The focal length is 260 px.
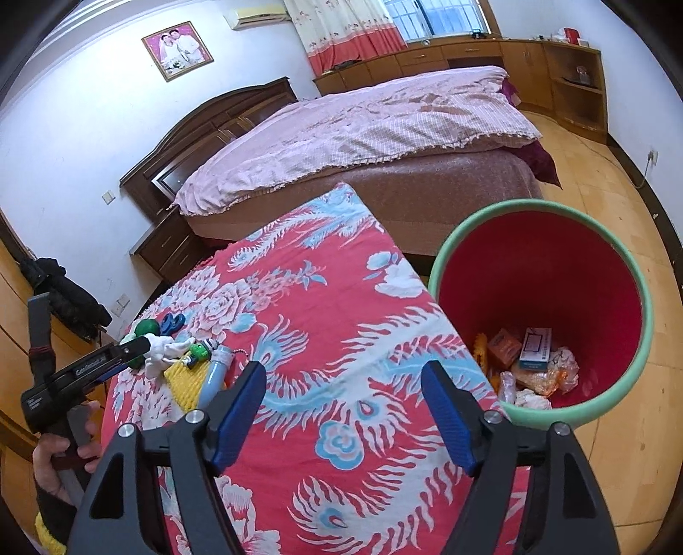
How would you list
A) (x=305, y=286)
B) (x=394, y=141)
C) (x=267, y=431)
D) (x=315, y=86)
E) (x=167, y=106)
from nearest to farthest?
(x=267, y=431) → (x=305, y=286) → (x=394, y=141) → (x=167, y=106) → (x=315, y=86)

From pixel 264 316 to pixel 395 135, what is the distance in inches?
24.58

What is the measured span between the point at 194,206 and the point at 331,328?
1.549 meters

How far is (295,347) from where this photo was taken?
0.732ft

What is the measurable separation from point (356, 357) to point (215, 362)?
0.442 ft

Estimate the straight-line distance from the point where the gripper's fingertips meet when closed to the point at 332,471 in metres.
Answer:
0.078

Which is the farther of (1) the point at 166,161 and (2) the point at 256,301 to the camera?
(1) the point at 166,161

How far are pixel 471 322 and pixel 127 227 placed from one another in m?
2.187

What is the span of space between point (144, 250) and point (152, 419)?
1.596m

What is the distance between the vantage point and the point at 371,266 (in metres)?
0.250

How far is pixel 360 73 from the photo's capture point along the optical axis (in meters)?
2.204

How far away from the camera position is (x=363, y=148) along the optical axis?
0.676m

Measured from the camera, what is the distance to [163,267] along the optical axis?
4.833ft

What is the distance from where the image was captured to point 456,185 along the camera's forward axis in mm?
552

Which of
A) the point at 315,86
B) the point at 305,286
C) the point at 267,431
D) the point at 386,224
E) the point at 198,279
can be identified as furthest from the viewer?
the point at 315,86

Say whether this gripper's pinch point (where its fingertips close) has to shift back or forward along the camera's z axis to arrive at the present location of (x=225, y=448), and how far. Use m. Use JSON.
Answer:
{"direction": "back", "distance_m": 0.062}

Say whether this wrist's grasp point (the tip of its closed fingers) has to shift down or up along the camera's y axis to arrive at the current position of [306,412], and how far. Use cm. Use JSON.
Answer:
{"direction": "down", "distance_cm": 4.9}

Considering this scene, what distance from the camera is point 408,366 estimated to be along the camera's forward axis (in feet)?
0.561

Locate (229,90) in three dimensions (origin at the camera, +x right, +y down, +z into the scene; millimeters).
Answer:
(-1095, -1988, 1766)

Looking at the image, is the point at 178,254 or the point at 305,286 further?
the point at 178,254

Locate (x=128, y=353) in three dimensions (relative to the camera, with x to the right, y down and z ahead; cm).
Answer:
(-21.4, 5.7, 19.3)

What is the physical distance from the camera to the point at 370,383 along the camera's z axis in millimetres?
175

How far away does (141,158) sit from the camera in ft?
4.513

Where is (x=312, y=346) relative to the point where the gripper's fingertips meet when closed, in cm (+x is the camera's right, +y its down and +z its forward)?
(-2.6, 0.5, 8.7)

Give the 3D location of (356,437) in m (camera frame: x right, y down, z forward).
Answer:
(0.009, 0.092, 0.153)

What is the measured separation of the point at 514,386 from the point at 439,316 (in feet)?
0.860

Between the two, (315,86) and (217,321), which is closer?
(217,321)
